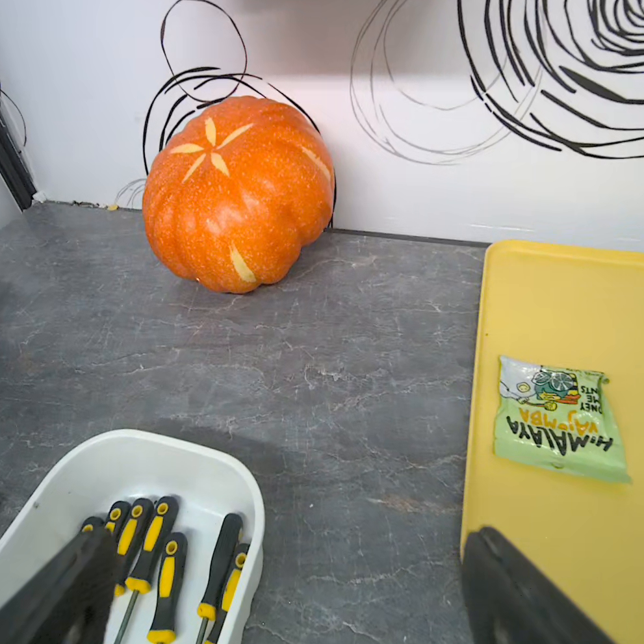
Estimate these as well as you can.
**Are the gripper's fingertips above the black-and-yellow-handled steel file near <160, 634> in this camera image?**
Yes.

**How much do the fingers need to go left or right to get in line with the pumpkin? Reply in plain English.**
The side-to-side move that centers the gripper on the pumpkin is 54 millimeters left.

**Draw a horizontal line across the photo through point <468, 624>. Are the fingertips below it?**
No.

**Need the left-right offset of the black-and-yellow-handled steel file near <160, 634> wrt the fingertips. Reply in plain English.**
Relative to the jaws, the side-to-side position of the black-and-yellow-handled steel file near <160, 634> is 83 millimeters left.

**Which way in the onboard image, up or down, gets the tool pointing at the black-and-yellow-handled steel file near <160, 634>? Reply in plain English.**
To face the black-and-yellow-handled steel file near <160, 634> head-on, the arm should shift in its camera frame down.

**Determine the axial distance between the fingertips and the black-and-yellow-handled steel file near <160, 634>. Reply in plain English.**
The remaining forward travel before the fingers are even with the black-and-yellow-handled steel file near <160, 634> is 96 millimeters.

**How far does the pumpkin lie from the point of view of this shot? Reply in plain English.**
Relative to the camera, the pumpkin sits at a depth of 435 millimeters.

